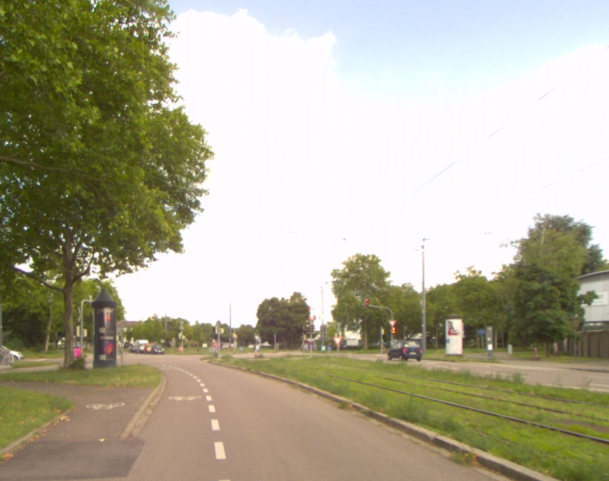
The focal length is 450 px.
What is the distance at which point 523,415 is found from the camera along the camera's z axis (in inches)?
404

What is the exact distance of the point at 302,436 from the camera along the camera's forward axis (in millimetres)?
7317

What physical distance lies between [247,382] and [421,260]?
32.6 m

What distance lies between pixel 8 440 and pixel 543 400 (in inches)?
508

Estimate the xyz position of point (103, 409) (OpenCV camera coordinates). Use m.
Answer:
(-4.82, 3.94, 9.52)

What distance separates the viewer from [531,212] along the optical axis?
4758 centimetres

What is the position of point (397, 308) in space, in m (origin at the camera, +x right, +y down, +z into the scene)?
(15.87, 12.48, 83.87)

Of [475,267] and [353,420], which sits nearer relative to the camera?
[353,420]

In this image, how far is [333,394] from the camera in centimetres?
1121

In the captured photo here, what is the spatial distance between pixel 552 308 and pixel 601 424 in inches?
1268

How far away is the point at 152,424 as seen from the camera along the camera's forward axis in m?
8.11

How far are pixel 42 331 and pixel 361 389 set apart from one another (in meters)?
60.6

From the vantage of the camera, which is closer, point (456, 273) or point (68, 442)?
point (68, 442)

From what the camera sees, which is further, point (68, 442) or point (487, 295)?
point (487, 295)

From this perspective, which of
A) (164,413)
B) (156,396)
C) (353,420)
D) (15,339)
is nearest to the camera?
(353,420)

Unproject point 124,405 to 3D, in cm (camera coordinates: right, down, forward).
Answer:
(-443, 399, 992)

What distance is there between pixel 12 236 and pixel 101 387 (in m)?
8.14

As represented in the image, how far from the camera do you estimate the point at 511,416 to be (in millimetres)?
9982

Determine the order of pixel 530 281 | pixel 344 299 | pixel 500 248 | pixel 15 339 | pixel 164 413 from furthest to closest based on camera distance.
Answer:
pixel 344 299 → pixel 15 339 → pixel 500 248 → pixel 530 281 → pixel 164 413

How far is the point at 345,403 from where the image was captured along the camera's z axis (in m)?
10.6

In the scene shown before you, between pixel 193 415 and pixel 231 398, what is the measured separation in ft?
9.32

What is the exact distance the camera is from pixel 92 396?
11.7 metres

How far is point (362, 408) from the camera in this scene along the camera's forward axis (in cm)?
972
